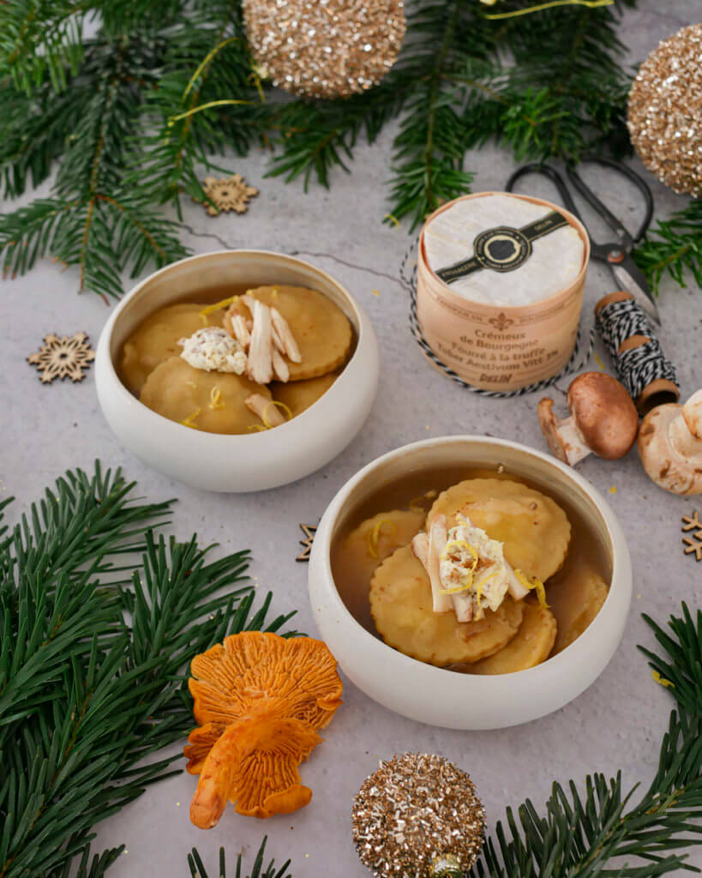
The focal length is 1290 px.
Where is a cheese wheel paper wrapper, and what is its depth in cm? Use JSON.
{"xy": [501, 287], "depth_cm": 59.4}
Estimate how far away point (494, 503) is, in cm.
53.1
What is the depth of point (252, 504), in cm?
59.5
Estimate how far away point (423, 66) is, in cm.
73.1
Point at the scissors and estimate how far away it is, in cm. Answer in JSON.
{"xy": [623, 235], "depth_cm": 66.5}
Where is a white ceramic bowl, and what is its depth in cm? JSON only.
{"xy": [453, 687], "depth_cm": 48.8}
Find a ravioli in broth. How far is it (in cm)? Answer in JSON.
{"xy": [502, 529], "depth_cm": 52.4}
